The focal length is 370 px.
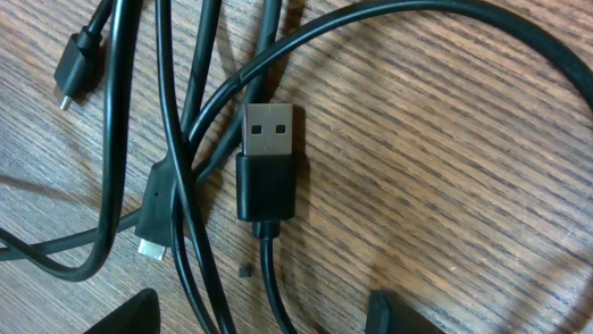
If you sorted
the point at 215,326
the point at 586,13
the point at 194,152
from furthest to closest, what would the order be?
the point at 215,326 → the point at 194,152 → the point at 586,13

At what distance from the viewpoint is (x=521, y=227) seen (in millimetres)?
86

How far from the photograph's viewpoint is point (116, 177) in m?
0.070

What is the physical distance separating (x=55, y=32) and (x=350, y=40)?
3.55 inches

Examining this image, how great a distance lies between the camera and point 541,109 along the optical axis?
0.080 meters

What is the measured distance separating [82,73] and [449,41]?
96mm

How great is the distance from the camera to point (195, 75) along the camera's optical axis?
0.092 m

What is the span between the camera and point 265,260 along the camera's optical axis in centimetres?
9.9

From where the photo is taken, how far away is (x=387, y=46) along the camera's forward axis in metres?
0.085

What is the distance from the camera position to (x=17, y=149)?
124mm

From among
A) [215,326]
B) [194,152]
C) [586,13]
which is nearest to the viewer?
[586,13]

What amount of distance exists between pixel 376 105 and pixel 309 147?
19mm

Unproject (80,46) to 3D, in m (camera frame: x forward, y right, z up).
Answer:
(0.099, -0.061, 0.034)

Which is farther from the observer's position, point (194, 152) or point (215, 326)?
point (215, 326)

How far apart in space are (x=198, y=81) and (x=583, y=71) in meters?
0.082

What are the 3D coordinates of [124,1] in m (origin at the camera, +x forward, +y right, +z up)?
(0.061, -0.030, 0.028)

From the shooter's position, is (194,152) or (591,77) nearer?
(591,77)

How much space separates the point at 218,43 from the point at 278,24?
0.67 inches

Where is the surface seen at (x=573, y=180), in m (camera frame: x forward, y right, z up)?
(0.081, 0.058, -0.003)

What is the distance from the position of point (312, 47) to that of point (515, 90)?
0.044 m

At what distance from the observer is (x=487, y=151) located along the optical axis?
0.084m

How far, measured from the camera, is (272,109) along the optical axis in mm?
88

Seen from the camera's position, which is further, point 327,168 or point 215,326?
point 215,326
